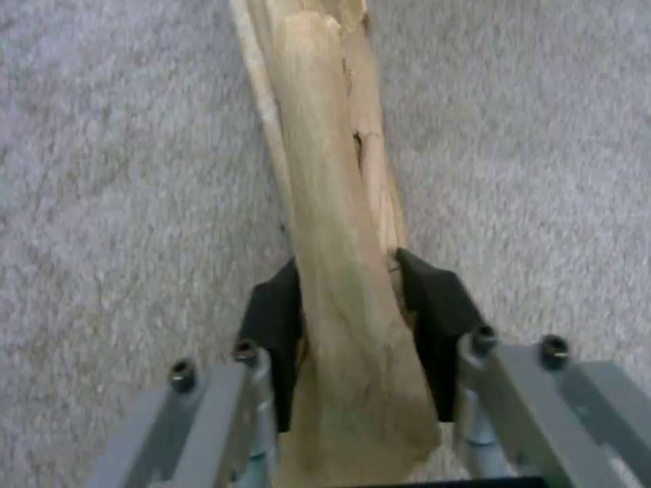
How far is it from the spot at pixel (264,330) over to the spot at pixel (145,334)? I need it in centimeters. 7.0
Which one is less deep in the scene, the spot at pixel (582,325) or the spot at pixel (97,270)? spot at pixel (97,270)
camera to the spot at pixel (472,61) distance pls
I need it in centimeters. 18.2
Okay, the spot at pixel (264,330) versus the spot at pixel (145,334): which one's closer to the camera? spot at pixel (264,330)
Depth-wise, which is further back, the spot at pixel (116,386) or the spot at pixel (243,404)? spot at pixel (116,386)
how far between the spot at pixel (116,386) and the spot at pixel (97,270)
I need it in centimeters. 3.6
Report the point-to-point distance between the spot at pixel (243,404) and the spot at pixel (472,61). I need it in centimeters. 17.7
